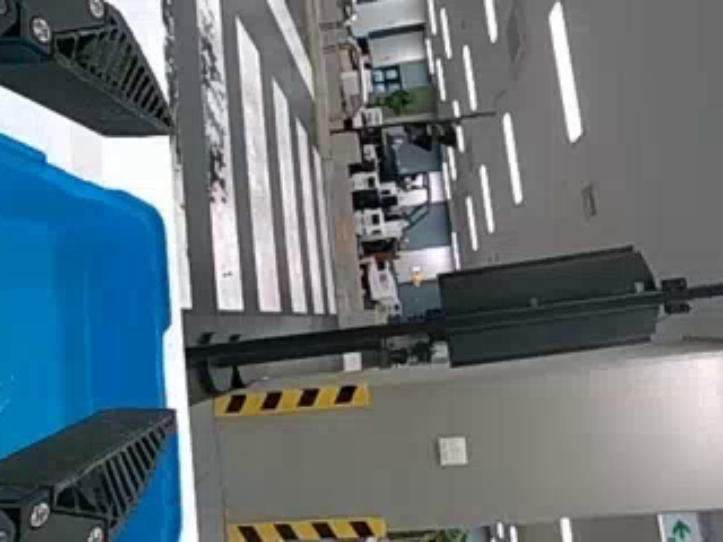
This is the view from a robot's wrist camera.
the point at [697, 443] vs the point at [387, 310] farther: the point at [387, 310]
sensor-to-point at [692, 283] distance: 2.91 m
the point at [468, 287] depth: 1.75 m
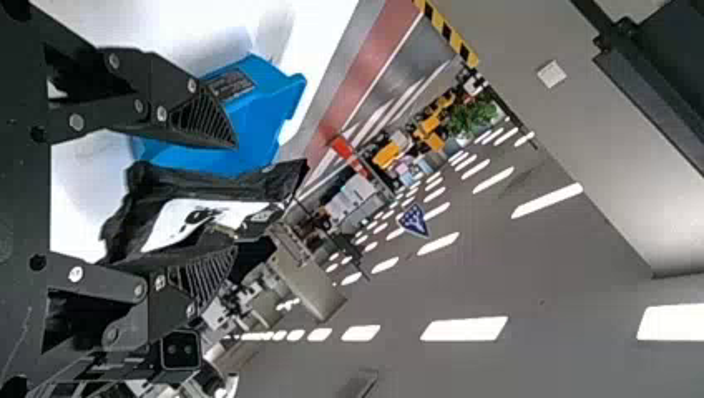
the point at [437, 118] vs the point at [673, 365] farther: the point at [437, 118]
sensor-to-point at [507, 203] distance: 5.64 m
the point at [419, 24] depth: 3.42 m
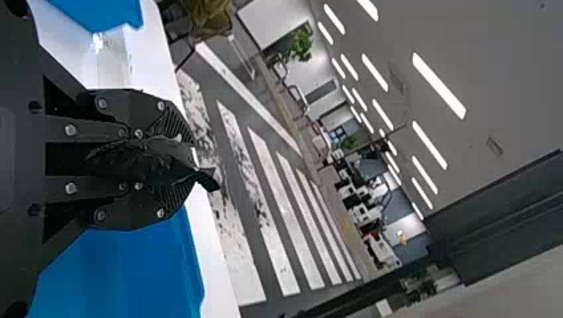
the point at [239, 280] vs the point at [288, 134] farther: the point at [288, 134]
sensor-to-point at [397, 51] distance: 5.06 m
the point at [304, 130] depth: 7.97 m
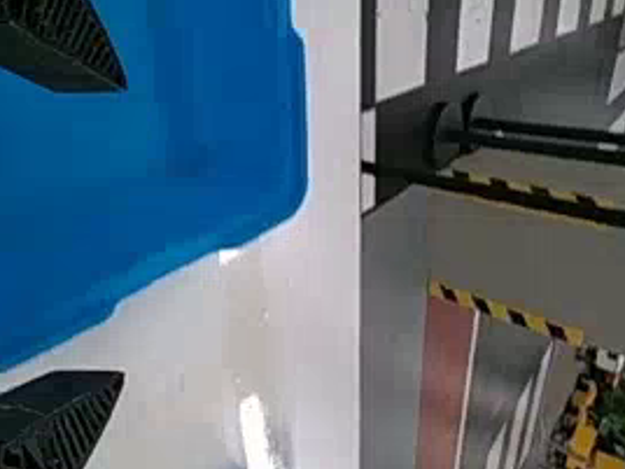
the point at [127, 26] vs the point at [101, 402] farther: the point at [127, 26]
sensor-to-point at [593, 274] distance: 2.24 m
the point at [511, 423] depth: 5.74 m
